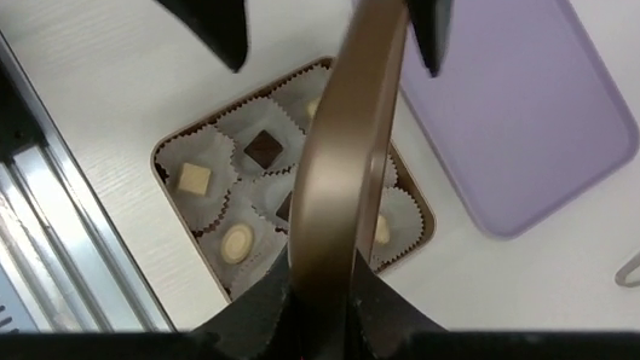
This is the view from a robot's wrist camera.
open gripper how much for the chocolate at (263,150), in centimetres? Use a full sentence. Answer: The span of the chocolate at (263,150) from edge to edge is 2.7 cm.
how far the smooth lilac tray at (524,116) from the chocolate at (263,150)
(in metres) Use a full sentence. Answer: distance from the smooth lilac tray at (524,116) to the chocolate at (263,150) is roughly 0.276 m
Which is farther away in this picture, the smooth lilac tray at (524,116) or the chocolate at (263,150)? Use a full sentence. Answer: In this photo, of the smooth lilac tray at (524,116) and the chocolate at (263,150), the more distant one is the smooth lilac tray.
